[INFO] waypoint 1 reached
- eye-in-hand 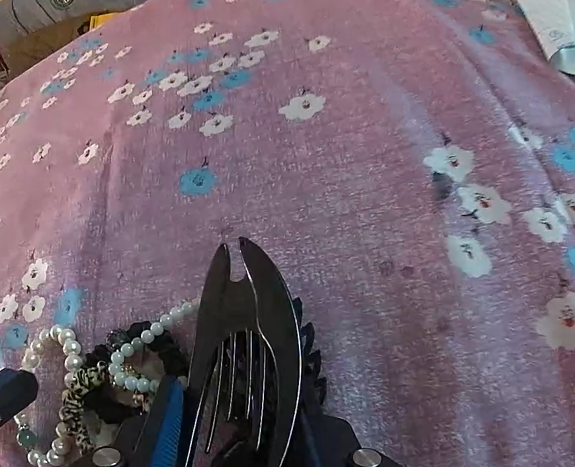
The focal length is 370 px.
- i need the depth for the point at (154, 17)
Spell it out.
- fourteen inches
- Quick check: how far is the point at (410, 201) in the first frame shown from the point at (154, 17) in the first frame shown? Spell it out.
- fifteen inches
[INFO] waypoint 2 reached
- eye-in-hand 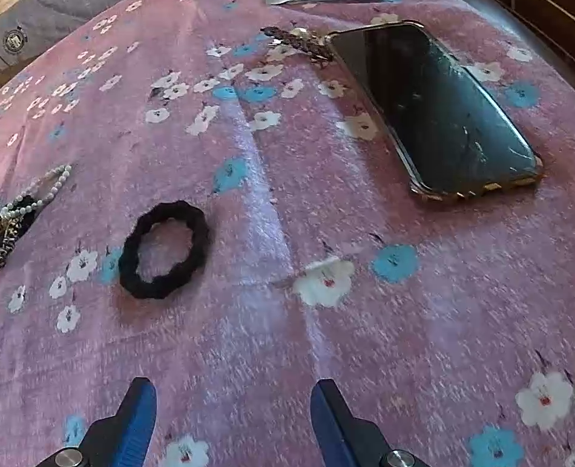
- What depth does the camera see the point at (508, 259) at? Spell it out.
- six inches
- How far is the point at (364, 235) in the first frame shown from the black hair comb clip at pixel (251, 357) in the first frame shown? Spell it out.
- three inches
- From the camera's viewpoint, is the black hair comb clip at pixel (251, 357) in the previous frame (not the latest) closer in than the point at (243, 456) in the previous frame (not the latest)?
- no
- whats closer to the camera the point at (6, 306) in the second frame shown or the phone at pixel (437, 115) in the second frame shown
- the phone at pixel (437, 115) in the second frame shown
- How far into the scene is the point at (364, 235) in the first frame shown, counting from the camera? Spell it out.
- six inches
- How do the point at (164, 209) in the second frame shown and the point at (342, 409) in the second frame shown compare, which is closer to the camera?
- the point at (342, 409) in the second frame shown
